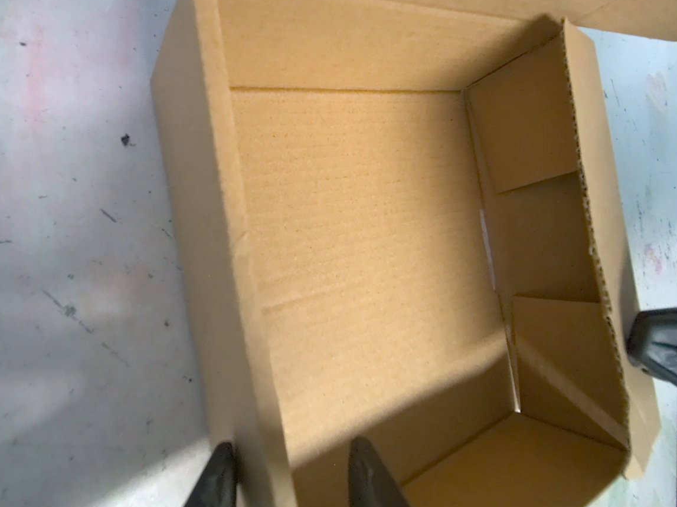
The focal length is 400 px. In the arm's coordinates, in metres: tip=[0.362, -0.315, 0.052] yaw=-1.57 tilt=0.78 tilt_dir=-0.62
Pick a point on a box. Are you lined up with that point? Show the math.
Box: pixel (399, 225)
Where the gripper would land if lowered straight down: (237, 405)
Error right in the image ~ 0.069 m
Error up in the image ~ 0.057 m
Image right, in the arm's axes = (cos(yaw), sin(yaw)) = (cos(-1.57), sin(-1.57)) = (0.001, -1.000)
Image up, in the arm's axes = (-sin(yaw), cos(yaw)) = (1.000, 0.001)
Move = error right * image right + error up * image up = 0.069 * (0.001, -1.000) + 0.057 * (1.000, 0.001) = (0.057, -0.069) m
New position = tip + move = (0.362, -0.315) + (0.057, -0.069) = (0.419, -0.384) m
Distance to move = sqrt(0.057**2 + (-0.069)**2) = 0.089 m
Lined up (within 0.02 m)? 0.089 >= 0.02, so no
